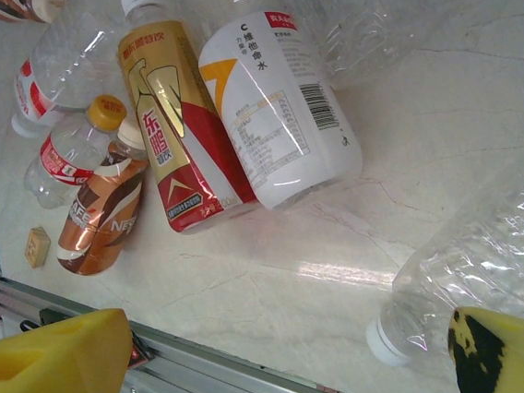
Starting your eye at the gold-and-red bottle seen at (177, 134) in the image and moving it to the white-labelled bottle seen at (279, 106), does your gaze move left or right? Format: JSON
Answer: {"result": "right"}
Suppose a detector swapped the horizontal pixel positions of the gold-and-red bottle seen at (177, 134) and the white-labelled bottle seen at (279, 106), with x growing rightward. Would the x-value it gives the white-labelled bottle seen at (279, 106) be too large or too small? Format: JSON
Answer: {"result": "too small"}
